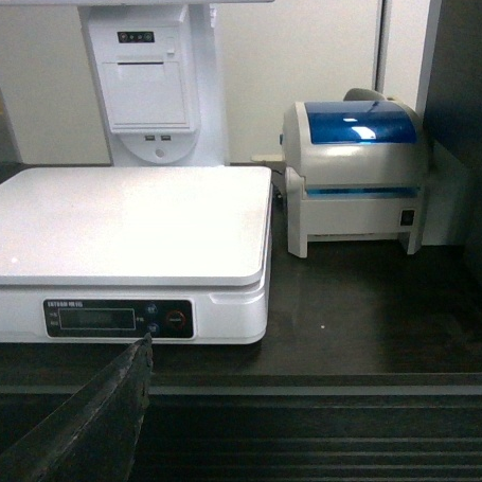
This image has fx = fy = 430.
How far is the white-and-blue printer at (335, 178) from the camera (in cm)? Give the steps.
Physical span ≈ 16.4 cm
Endpoints: (285, 180), (425, 175)
Span in the image = sqrt((425 - 285)^2 + (180 - 175)^2) = 140 px
Distance from the camera = focal length * physical span / span in the image = 430 * 16.4 / 140 = 50.4 cm
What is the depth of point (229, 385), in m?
0.39
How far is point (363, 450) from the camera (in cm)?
43.0
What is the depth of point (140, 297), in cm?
36.5
